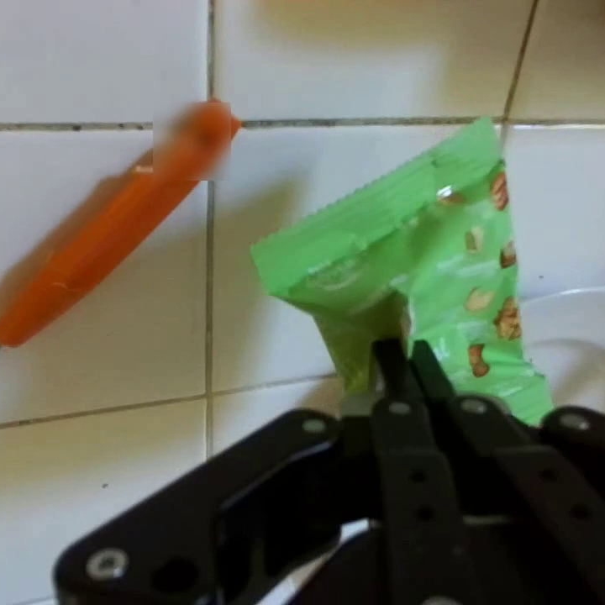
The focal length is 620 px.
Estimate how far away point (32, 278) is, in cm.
20.2
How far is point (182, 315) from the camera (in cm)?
22.9
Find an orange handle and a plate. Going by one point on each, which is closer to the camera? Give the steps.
Orange handle: at (159, 186), depth ≈ 18.6 cm
Plate: at (603, 333), depth ≈ 28.6 cm
Depths: 18.6 < 28.6
Closer: orange handle
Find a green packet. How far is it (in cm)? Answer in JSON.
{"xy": [394, 263], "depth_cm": 15.1}
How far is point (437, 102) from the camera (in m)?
0.213
